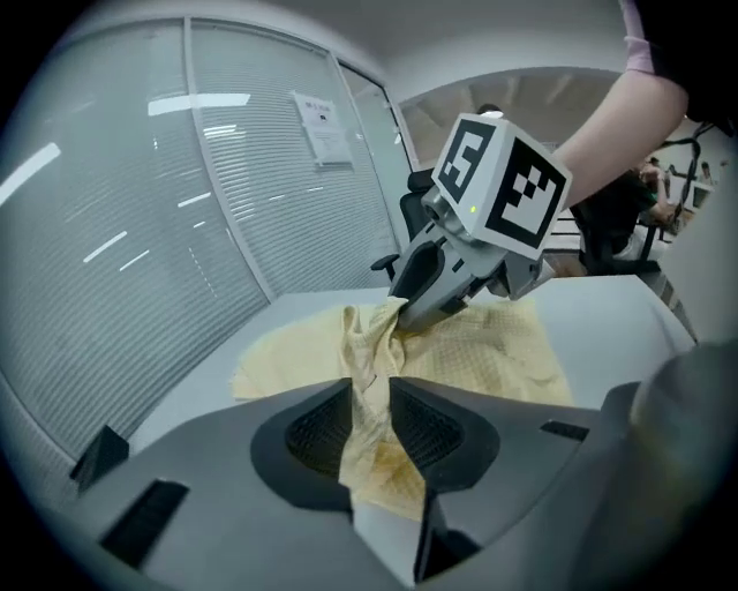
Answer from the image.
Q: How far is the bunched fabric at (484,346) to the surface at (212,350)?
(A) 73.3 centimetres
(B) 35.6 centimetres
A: A
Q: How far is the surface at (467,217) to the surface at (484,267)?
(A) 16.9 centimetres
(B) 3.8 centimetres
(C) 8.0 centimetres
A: B
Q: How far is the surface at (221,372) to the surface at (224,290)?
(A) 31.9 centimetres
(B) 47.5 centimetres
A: A
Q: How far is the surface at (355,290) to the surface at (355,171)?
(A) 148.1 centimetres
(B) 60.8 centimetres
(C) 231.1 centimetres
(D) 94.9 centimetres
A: D
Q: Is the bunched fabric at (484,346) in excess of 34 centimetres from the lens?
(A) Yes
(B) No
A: B
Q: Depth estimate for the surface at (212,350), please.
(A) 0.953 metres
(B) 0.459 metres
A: B
